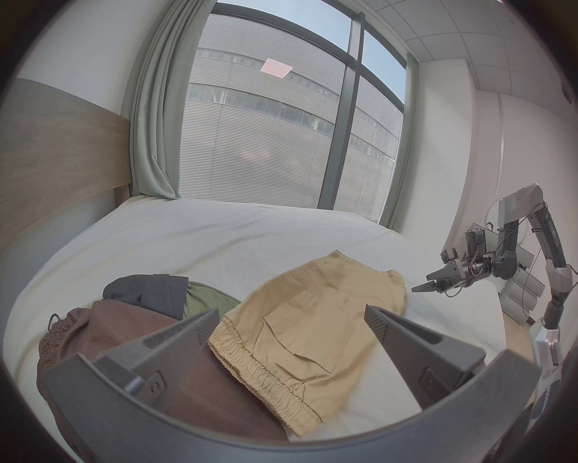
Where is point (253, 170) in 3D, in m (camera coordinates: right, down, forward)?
(-0.275, -0.474, 1.139)

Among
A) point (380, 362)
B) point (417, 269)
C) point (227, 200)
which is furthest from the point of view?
point (227, 200)

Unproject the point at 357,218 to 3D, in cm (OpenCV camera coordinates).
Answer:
(63.3, -12.5, 135.6)

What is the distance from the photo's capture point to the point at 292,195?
1385mm

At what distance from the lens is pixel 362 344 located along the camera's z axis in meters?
0.20

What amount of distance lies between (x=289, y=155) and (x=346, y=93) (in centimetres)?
88.1

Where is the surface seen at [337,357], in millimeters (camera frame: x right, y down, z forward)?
(66, 168, 170)

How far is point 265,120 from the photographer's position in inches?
40.38

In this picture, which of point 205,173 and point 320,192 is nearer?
point 205,173

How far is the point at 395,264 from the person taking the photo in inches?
22.13

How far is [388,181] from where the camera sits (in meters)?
1.81

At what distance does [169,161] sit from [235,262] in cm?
84.8

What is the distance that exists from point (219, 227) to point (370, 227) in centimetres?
105.3

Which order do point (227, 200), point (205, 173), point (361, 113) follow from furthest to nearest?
point (361, 113), point (227, 200), point (205, 173)

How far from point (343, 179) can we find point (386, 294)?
136.6 cm

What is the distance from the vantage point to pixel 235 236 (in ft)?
1.72

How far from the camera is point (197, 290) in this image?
232 mm

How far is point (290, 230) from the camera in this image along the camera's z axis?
70.7 cm

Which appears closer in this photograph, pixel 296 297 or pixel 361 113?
pixel 296 297

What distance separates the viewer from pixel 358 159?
4.855 feet

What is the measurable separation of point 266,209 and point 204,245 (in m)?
0.63

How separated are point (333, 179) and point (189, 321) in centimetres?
152.1

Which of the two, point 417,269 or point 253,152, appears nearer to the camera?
point 417,269
